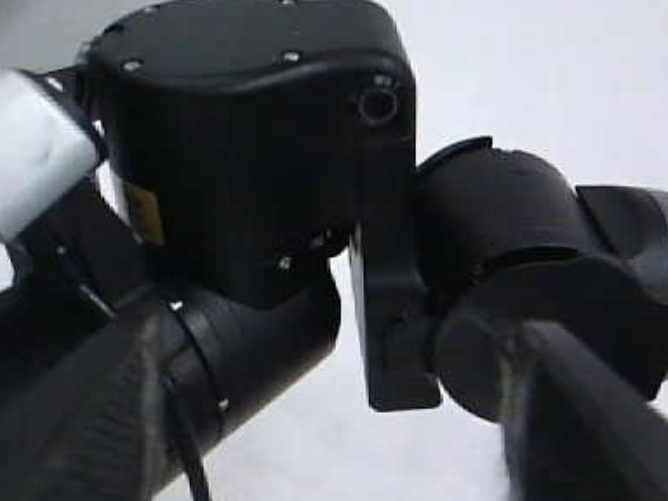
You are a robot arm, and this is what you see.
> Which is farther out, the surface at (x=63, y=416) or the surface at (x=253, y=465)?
surface at (x=253, y=465)
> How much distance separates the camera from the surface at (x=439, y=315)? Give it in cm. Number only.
21.9
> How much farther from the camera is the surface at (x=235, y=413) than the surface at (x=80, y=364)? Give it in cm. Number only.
10.6
